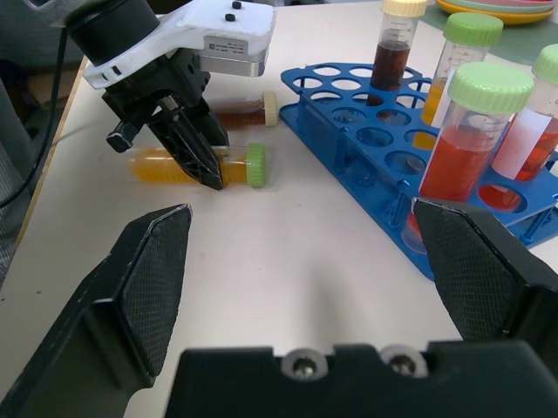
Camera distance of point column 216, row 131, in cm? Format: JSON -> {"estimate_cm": 27.7}
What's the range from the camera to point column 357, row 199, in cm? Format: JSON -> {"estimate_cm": 26.1}
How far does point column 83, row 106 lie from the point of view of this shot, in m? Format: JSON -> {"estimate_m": 0.372}
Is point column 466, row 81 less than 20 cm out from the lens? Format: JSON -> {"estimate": true}
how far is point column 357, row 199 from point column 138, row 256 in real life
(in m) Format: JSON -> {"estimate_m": 0.213}
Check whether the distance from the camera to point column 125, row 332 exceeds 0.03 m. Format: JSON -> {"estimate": true}
